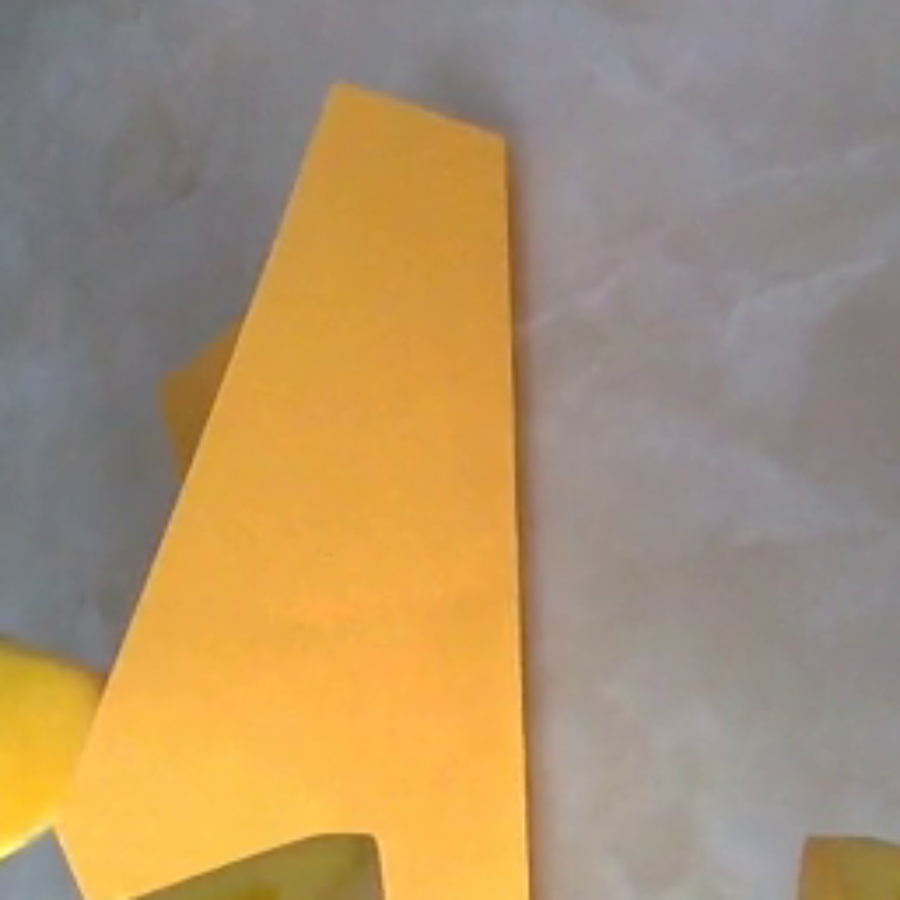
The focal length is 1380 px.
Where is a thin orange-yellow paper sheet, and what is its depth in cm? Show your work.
Pixel: (316, 677)
Endpoints: (122, 659), (521, 646)
Apparent size = √((521 − 122)² + (659 − 646)²) = 399 px
True size ≈ 4.8 cm
Distance from the camera = focal length × true size / apparent size = 1380 × 4.8 / 399 = 16.6 cm
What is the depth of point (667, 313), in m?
0.17
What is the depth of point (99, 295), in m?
0.26
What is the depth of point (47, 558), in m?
0.27
